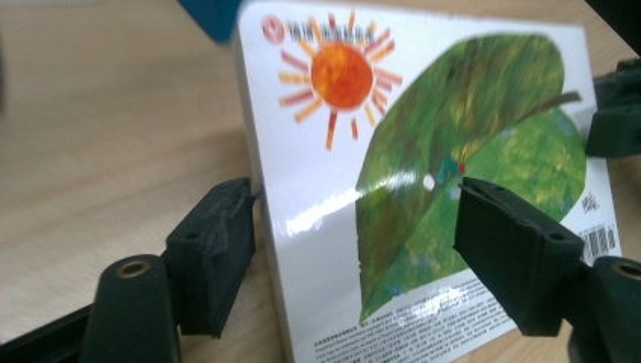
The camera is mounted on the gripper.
Input: What distance is the surface at 306,262 from the camera at? (in centimeters) No need to be exact.
Output: ~9 cm.
Input: Which has the lower depth value, the surface at 310,144 or the surface at 216,61?
Output: The surface at 310,144.
Input: Tell me the distance from the viewpoint to the surface at 389,291. (in centimeters) No need to be exact.
Output: ~9 cm.
Input: In this photo, does the surface at 443,152 lie less than 21 cm from the point the shot was taken from?
Output: Yes.
Input: Let me know the depth of the surface at 37,15. (in centimeters) No need to be exact.
Output: ~13 cm.
